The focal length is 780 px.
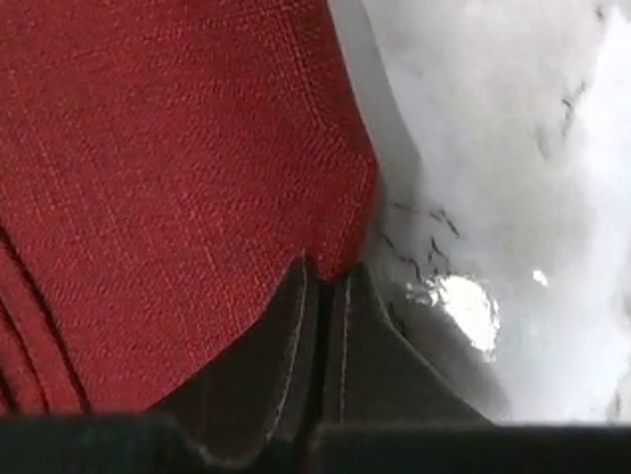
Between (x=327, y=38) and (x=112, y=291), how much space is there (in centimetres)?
7.0

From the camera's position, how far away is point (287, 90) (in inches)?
5.53

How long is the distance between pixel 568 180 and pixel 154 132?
0.079 meters

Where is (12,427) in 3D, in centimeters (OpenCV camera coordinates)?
(-1.3, 0.8, 3.6)

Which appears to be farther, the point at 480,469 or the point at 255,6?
the point at 255,6

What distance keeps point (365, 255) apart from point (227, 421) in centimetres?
8.4

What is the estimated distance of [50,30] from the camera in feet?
0.481

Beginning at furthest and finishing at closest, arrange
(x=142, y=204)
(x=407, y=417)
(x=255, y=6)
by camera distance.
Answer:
(x=142, y=204)
(x=255, y=6)
(x=407, y=417)

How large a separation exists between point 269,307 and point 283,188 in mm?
37

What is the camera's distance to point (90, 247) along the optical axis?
163mm

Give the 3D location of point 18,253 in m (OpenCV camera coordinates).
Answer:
(-0.061, 0.003, 0.165)

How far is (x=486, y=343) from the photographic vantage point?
0.527ft

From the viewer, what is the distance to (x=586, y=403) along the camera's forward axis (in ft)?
0.530

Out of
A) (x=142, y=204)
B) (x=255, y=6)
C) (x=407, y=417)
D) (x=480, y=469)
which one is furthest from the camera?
(x=142, y=204)

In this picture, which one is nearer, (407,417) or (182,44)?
(407,417)

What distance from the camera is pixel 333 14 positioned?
0.139m

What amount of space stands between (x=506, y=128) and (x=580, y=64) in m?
0.017

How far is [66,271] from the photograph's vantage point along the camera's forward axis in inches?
6.51

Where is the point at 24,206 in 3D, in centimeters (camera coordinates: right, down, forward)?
(-5.8, -0.6, 16.1)

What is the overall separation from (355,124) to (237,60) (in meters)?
0.024

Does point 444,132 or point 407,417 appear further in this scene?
point 444,132

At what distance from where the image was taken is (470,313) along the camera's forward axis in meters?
0.159

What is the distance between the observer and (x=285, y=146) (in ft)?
0.476
